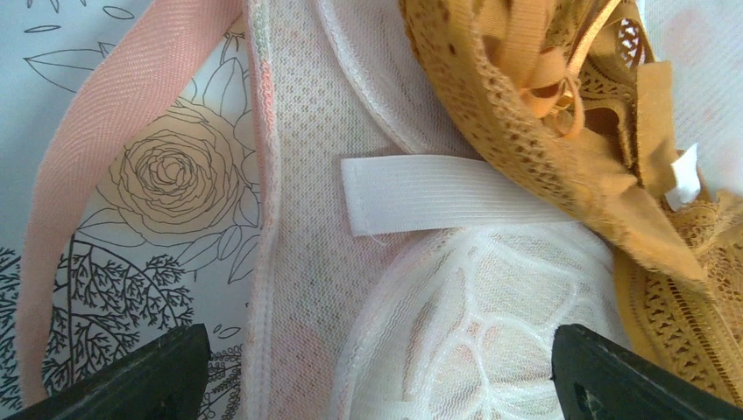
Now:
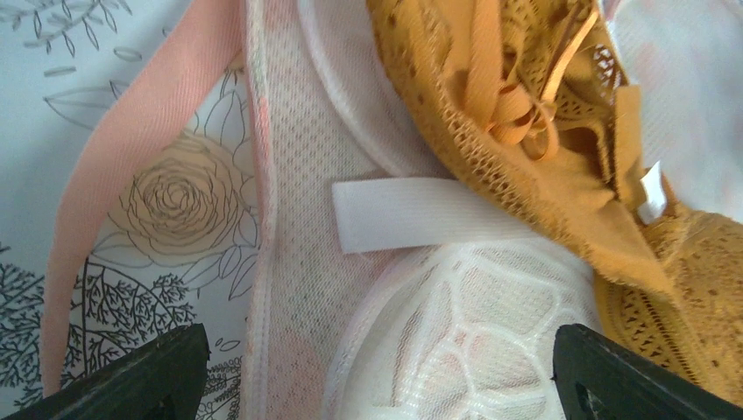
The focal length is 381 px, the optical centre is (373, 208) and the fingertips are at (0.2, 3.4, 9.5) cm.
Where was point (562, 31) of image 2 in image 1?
[590, 3]
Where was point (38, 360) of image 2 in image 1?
[17, 347]
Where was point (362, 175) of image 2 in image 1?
[373, 151]
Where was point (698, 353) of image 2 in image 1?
[732, 349]
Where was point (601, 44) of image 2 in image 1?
[628, 19]
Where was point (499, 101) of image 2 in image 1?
[539, 61]
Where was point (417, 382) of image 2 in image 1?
[430, 375]
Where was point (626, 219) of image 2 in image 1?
[651, 205]
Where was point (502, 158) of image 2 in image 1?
[538, 125]
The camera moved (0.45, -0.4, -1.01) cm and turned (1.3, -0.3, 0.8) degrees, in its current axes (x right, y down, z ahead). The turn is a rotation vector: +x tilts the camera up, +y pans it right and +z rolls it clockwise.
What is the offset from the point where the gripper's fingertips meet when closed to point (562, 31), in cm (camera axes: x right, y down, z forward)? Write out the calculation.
In image 1: (590, 3)
Lens distortion: small
Without the rotation = (590, 3) rotated by (-1.3, 0.3, -0.8) degrees = (587, 10)
Shift in x = 587 − 562 = 25 px
Pixels from centre = 587 − 373 = 214 px
Depth = (focal length × move right − pixels from centre × move ahead) ÷ shift = (381 × 0.45 − 214 × (-1.01)) ÷ 25 = (171.45 − (-216.14)) ÷ 25 = 387.59 ÷ 25 = 15.5 cm
Right of the camera = (x − centre x) × depth ÷ focal length = (562 − 373) × 15.5 ÷ 381 = 7.7 cm
Down from the camera = (y − centre y) × depth ÷ focal length = (31 − 208) × 15.5 ÷ 381 = -7.2 cm
From the fingertips = (right, down, depth) − fingertips = (7.7, -7.2, 15.5) − (0.2, 3.4, 9.5) = (7.5, -10.6, 6.0) cm
Is that point where the fingertips would close? no
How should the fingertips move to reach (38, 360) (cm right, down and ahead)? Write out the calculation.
In image 1: (17, 347)
Lens distortion: small
Without the rotation = (17, 347) rotated by (-1.3, 0.3, -0.8) degrees = (20, 361)
Shift in x = 20 − 38 = -18 px
Pixels from centre = 20 − 373 = -353 px
Depth = (focal length × move right − pixels from centre × move ahead) ÷ shift = (381 × 0.45 − (-353) × (-1.01)) ÷ (-18) = (171.45 − 356.53) ÷ (-18) = -185.08 ÷ (-18) = 10.3 cm
Right of the camera ≈ -9.2 cm
Down from the camera ≈ 4.2 cm
From the fingertips = (right, down, depth) − fingertips = (-9.2, 4.2, 10.3) − (0.2, 3.4, 9.5) = (-9.4, 0.8, 0.8) cm
Is that point where the fingertips would close? no
